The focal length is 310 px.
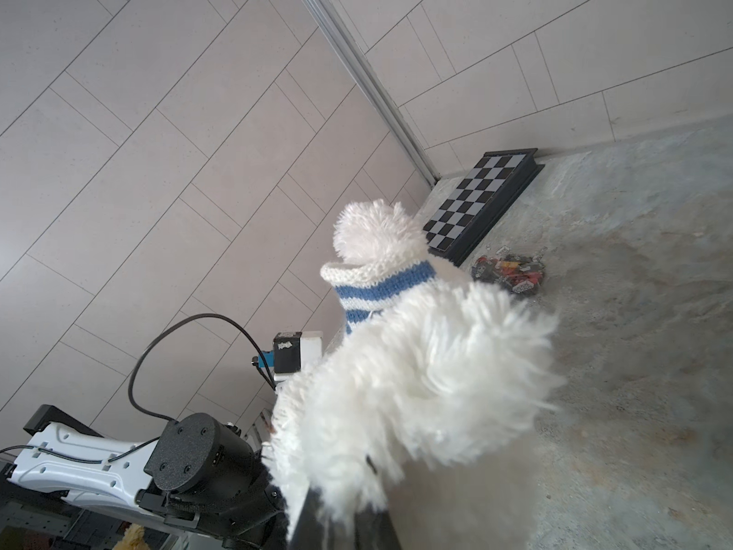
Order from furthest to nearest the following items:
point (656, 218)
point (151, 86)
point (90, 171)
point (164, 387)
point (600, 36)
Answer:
point (164, 387) > point (151, 86) > point (90, 171) > point (600, 36) > point (656, 218)

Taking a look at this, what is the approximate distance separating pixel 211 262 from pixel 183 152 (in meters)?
0.21

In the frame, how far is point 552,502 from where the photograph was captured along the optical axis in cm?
31.0

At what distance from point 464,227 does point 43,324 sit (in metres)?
0.80

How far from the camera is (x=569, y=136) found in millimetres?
615

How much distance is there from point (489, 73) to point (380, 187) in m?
0.32

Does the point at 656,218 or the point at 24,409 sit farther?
the point at 24,409

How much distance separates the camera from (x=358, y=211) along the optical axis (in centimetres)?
15.6

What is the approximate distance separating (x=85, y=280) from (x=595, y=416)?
806 mm

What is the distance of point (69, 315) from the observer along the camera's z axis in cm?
52.8

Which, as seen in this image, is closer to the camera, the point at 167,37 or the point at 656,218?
the point at 656,218

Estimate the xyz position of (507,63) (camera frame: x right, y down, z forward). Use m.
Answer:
(0.236, -0.338, 0.583)

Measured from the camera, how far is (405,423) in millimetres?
73

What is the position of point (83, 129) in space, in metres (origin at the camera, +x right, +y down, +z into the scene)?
(-0.507, -0.245, 0.522)

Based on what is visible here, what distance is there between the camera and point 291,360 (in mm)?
268

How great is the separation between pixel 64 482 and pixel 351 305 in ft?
1.29

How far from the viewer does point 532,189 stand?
0.60 m

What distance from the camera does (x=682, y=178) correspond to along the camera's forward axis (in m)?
0.44

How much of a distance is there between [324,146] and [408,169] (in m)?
0.25

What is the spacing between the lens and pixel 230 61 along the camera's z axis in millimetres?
632

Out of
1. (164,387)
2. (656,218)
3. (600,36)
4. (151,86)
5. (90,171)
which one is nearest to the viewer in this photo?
(656,218)

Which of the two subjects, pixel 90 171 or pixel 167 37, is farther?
pixel 167 37

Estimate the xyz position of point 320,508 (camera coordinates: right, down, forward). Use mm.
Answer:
(-10, 49, 65)
